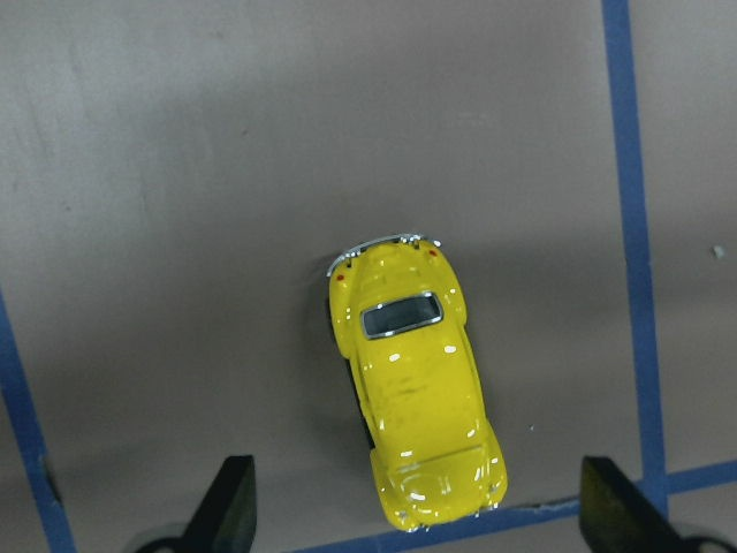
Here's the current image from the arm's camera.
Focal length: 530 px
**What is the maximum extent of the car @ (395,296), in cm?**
Approximately 10.3 centimeters.

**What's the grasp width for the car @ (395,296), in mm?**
Approximately 41 millimeters.

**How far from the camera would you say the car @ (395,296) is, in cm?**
Approximately 17.4 centimeters.

